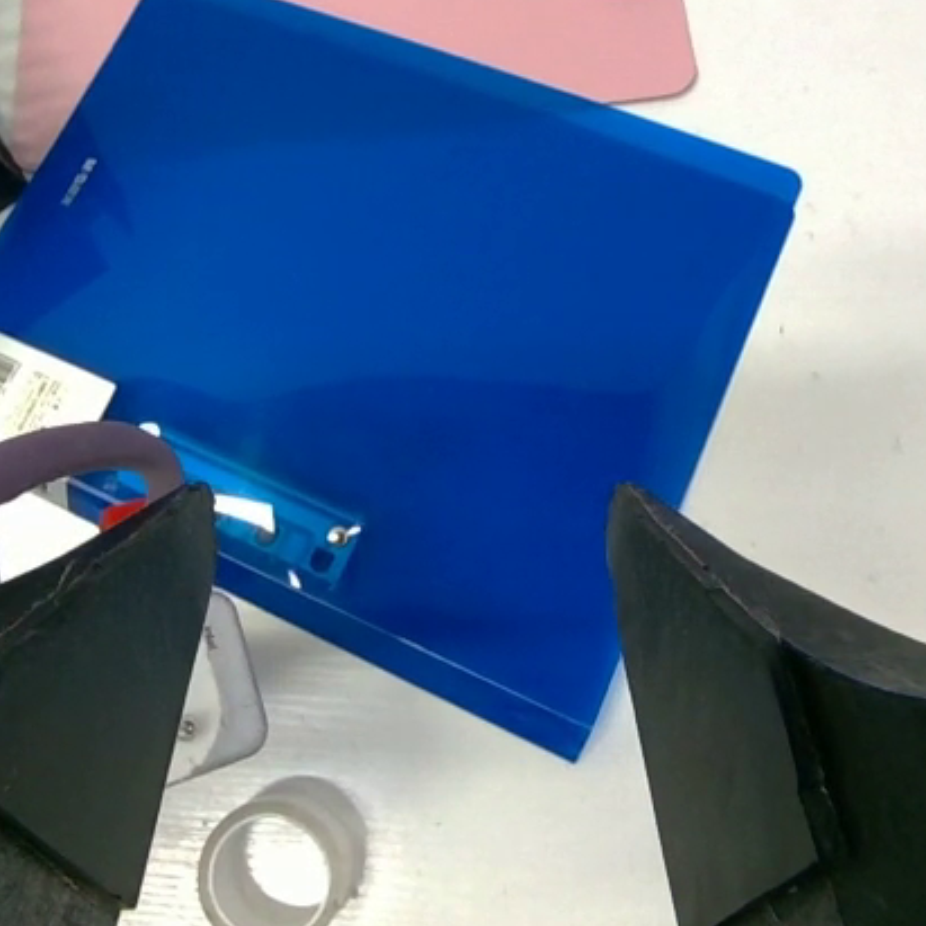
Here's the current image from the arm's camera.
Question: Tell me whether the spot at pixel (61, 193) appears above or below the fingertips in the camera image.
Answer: above

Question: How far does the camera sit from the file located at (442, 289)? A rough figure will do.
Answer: about 36cm

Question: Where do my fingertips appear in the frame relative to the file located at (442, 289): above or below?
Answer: below

